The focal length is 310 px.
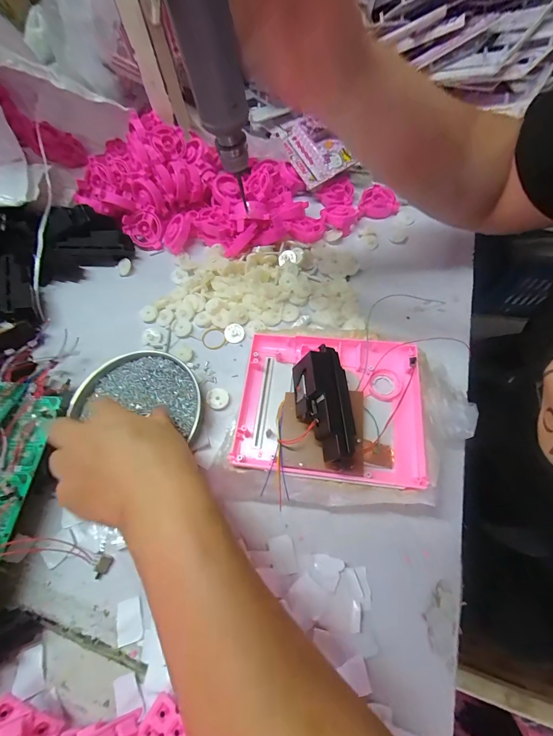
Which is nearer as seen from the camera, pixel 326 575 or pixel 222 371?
pixel 326 575

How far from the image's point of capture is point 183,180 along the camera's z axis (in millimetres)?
421

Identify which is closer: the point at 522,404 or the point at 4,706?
the point at 4,706

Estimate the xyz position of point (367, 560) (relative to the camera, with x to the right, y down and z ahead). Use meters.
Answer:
(0.077, 0.164, 0.261)

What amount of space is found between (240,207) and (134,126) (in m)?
0.233

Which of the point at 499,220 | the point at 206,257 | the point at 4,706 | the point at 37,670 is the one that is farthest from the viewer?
the point at 206,257

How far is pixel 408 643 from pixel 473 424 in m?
0.182

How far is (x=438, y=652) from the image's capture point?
0.233m

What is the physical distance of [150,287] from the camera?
0.415 meters

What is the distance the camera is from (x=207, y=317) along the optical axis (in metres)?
0.372

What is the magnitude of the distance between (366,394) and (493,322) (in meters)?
0.781

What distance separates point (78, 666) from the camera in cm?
23.8

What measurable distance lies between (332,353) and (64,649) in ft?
1.058

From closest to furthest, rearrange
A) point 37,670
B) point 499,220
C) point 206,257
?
point 37,670 < point 499,220 < point 206,257

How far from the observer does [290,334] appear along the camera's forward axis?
319 millimetres

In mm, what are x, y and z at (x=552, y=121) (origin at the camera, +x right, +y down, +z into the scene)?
(214, -191, 239)

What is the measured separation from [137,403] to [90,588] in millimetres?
166

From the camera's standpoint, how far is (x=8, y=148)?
0.395m

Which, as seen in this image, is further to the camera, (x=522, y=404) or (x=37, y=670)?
(x=522, y=404)

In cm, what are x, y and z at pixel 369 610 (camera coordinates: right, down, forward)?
(7.4, 19.4, 24.6)

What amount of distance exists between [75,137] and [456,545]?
0.810 meters

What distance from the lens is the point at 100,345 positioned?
38.0 cm

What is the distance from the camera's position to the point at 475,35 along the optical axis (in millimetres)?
407
